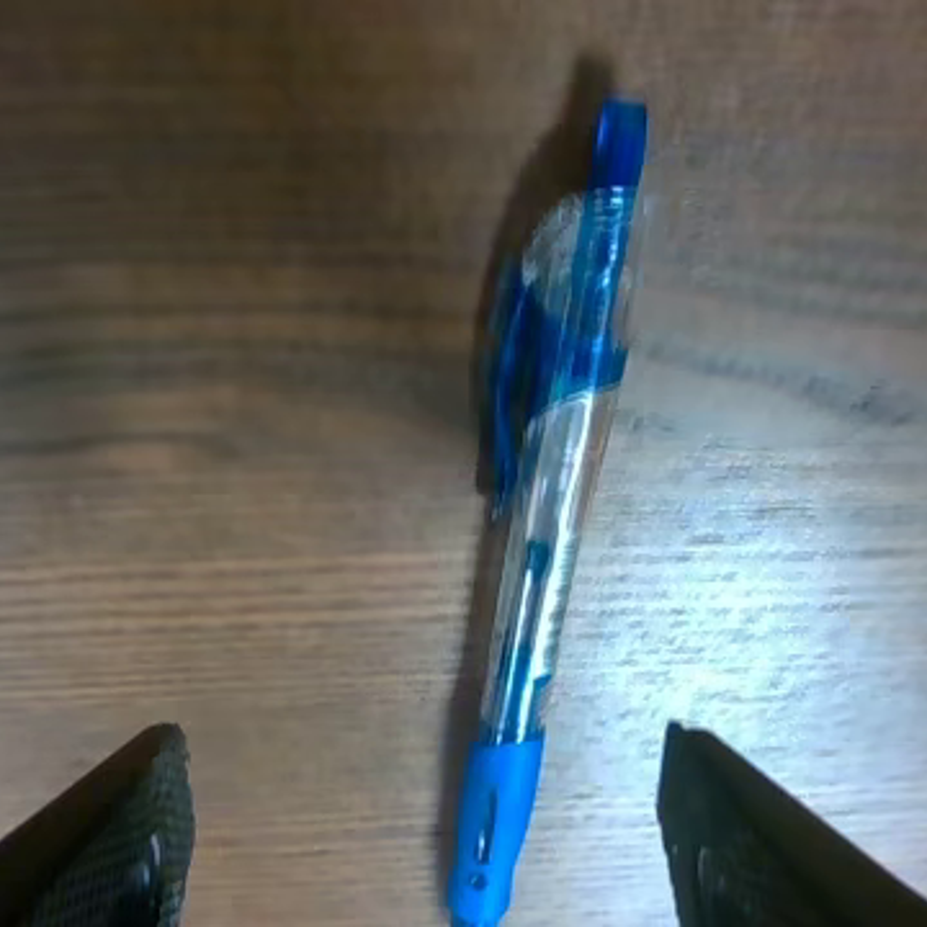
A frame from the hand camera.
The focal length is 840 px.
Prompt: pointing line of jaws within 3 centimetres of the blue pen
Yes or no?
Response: No

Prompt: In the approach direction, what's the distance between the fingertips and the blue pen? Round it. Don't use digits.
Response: Three centimetres

